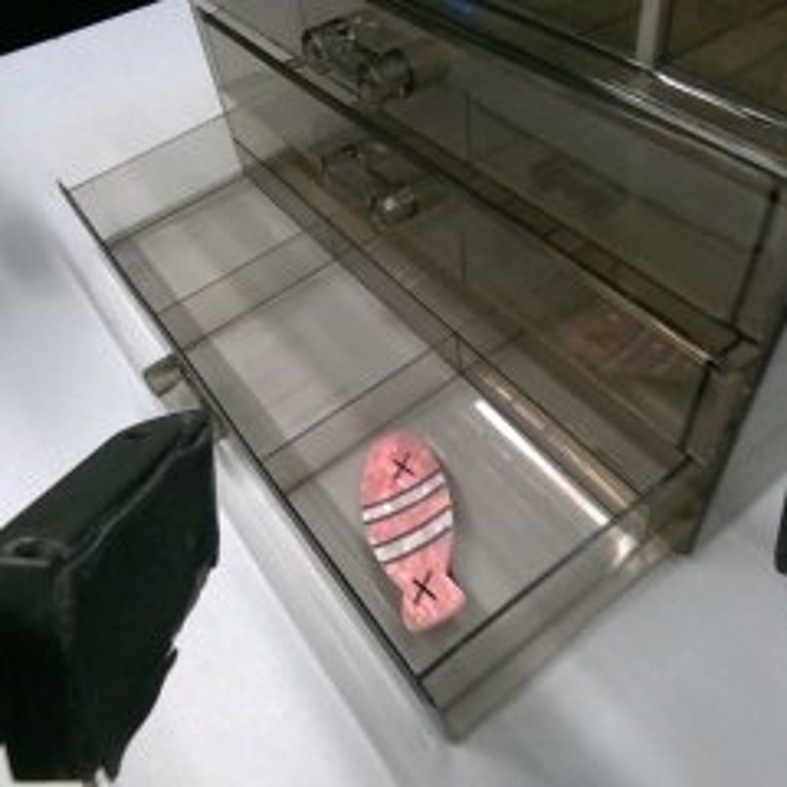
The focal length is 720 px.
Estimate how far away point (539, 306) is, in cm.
16.7
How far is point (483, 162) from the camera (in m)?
0.16
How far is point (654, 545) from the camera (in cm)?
16.5
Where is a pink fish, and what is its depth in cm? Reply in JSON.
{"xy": [404, 493], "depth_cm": 18.9}
